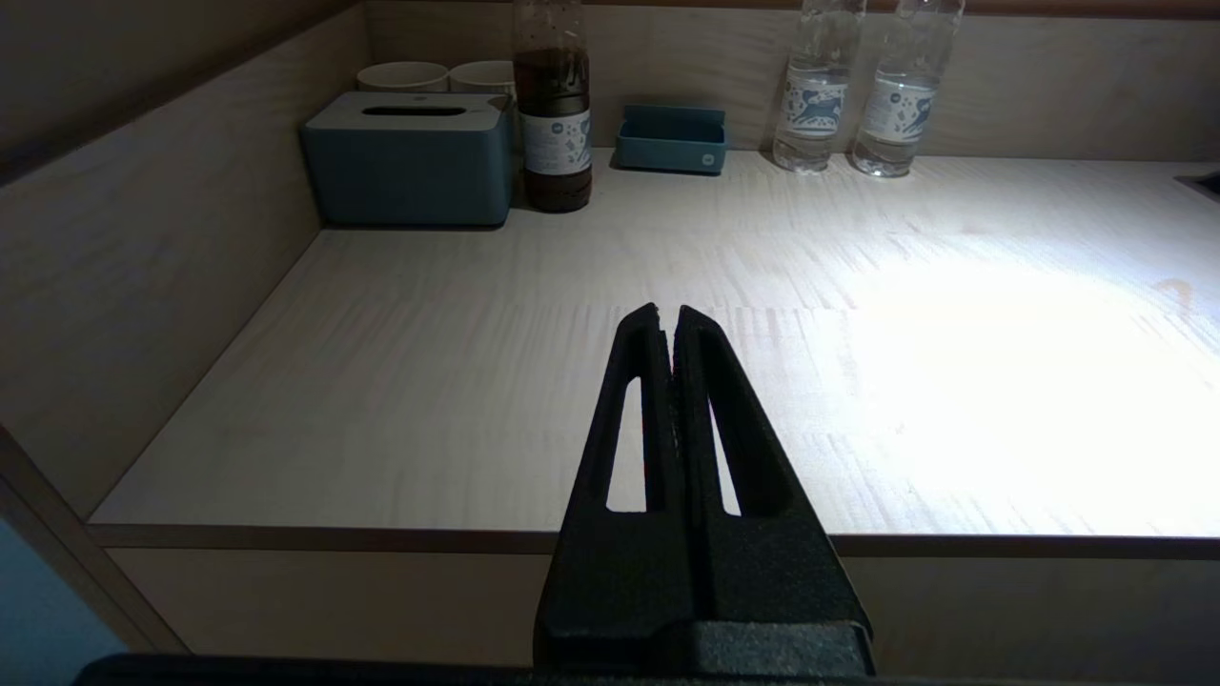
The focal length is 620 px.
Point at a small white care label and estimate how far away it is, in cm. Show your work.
Location: (553, 134)
Edges: (524, 145), (589, 142)
Apparent size = sqrt((589 - 524)^2 + (145 - 142)^2) = 65 px
Real size: about 5.9 cm
Distance = focal length * real size / apparent size = 620 * 5.9 / 65 = 56.3 cm
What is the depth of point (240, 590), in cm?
33.8
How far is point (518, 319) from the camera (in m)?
0.45
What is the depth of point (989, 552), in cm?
32.2
